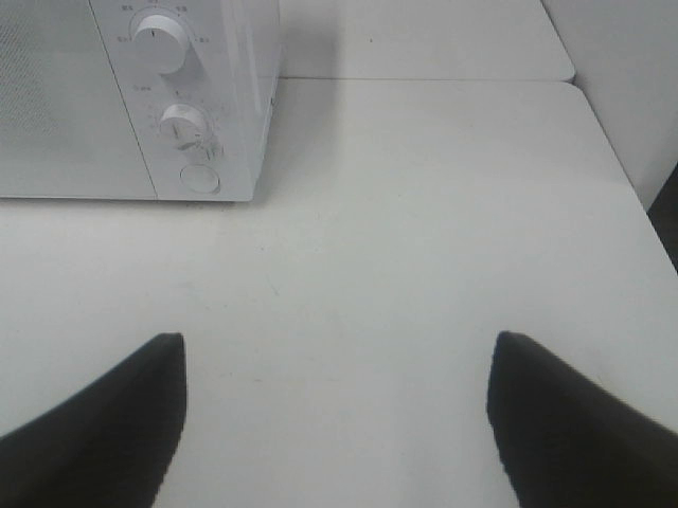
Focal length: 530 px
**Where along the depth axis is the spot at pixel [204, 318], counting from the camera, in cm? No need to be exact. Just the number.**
45

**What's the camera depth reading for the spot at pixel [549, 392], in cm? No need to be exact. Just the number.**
9

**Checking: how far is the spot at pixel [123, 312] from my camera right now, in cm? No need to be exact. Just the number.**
45

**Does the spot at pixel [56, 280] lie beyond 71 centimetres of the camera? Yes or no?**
no

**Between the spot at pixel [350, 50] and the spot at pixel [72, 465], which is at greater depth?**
spot at pixel [350, 50]

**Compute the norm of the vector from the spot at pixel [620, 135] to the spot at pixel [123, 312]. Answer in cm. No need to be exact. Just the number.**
54

